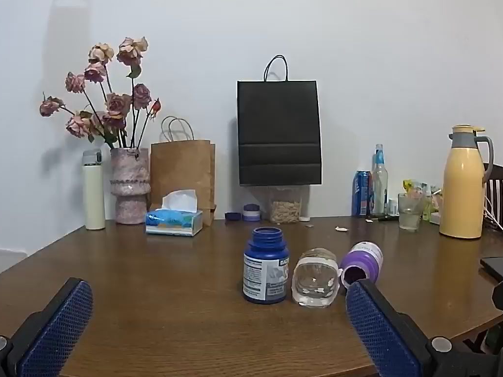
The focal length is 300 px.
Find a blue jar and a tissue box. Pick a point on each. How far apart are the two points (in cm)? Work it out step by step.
Blue jar: pixel (265, 260), depth ≈ 37.9 cm
Tissue box: pixel (162, 220), depth ≈ 77.3 cm
Gap in the image plane ≈ 20.7 cm
Depth gap = 77.3 − 37.9 = 39.4 cm
Total distance = √(gap in the image plane² + depth gap²) = √(20.7² + 39.4²) = 44.5 cm
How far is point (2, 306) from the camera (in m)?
0.328
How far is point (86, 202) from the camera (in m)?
0.821
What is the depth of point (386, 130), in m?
1.004
